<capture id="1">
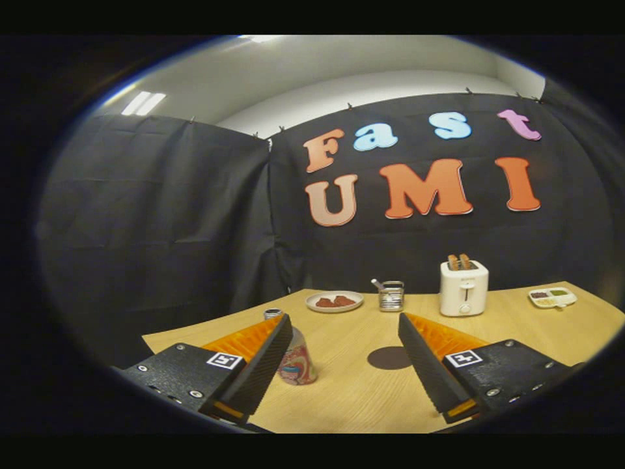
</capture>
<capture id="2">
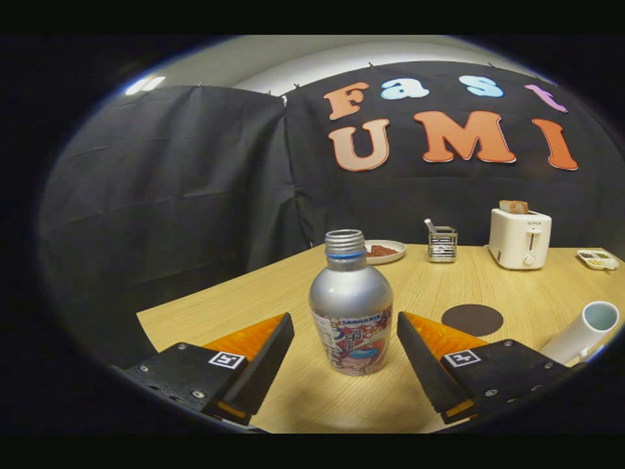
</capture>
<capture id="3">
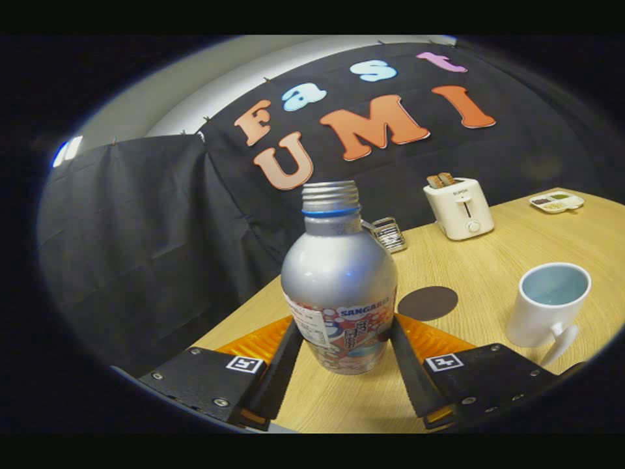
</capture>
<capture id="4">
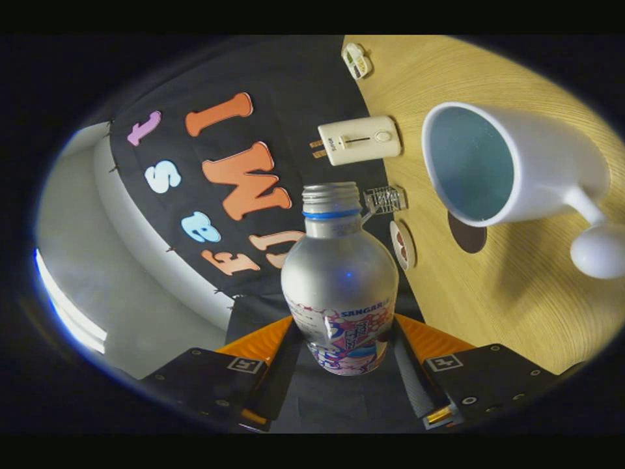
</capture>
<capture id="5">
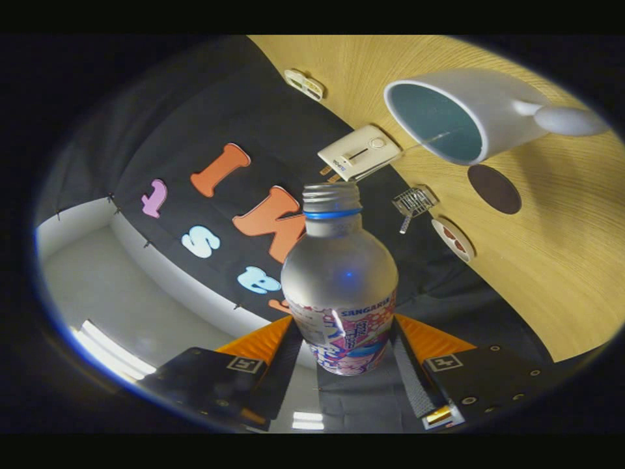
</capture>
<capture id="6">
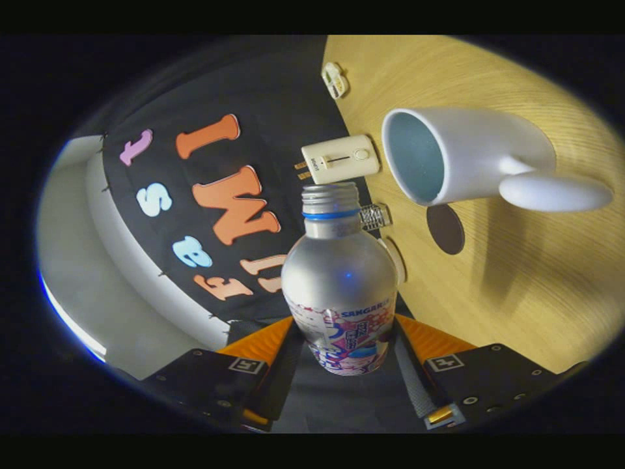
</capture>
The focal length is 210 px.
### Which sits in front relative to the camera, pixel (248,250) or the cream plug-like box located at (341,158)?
The cream plug-like box located at (341,158)

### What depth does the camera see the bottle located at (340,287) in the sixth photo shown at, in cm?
9.2 centimetres

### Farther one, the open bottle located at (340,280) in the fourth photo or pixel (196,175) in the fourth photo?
Pixel (196,175) in the fourth photo

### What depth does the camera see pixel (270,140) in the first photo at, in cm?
170.6 centimetres

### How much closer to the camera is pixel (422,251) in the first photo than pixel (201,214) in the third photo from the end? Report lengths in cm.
15.6 centimetres

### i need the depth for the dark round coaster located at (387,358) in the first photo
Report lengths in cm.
35.4 centimetres

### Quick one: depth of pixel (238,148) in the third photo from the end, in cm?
75.3 centimetres

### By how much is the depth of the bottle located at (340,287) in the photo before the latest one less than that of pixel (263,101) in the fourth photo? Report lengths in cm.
51.3 centimetres

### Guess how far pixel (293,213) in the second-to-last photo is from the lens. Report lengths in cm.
93.7 centimetres

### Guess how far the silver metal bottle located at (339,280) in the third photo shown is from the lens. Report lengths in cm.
9.4 centimetres

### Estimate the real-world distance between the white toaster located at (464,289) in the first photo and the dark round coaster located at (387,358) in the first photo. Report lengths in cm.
29.5 centimetres

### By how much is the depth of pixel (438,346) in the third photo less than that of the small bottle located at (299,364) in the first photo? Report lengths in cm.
20.6 centimetres

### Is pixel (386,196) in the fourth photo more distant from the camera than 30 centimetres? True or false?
True

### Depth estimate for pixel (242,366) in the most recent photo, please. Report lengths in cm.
7.0 centimetres

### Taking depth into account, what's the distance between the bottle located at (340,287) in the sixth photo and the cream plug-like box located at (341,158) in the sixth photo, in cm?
42.6 centimetres

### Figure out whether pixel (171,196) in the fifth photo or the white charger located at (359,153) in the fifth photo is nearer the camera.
The white charger located at (359,153) in the fifth photo

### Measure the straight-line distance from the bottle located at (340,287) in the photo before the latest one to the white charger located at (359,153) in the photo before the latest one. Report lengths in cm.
42.0 centimetres

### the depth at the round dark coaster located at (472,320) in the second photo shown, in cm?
23.7 centimetres

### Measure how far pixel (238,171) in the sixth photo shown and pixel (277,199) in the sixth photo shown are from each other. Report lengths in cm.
22.0 centimetres

